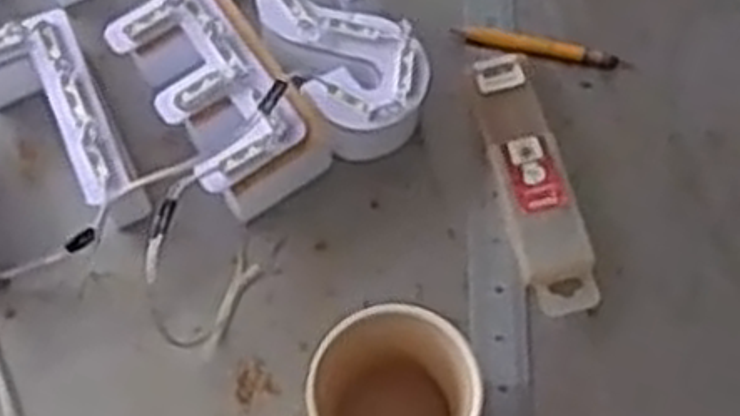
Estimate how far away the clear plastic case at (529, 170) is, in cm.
64.9
